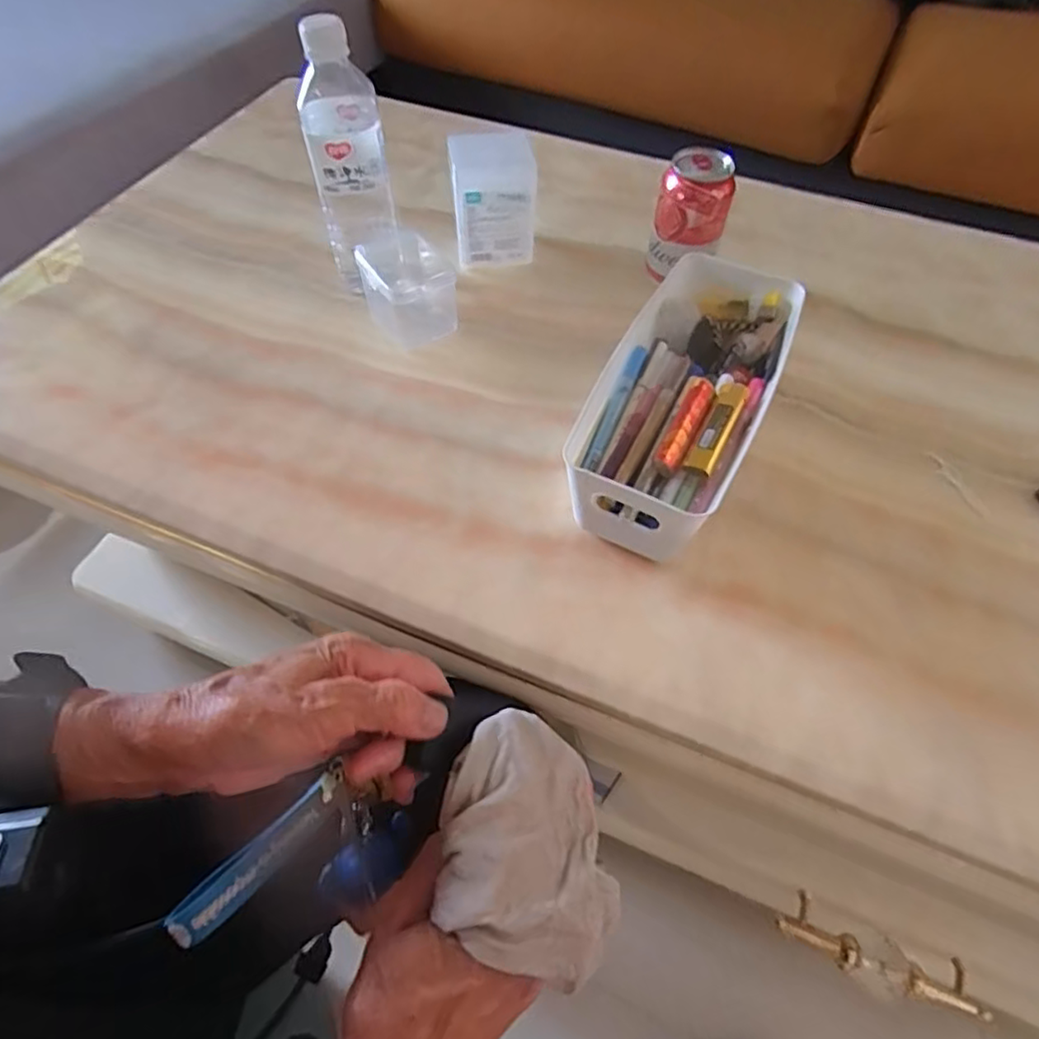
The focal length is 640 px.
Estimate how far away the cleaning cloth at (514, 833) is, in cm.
28.6
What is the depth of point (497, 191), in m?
0.593
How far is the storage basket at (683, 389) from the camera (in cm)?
49.1
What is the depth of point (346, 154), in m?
0.521
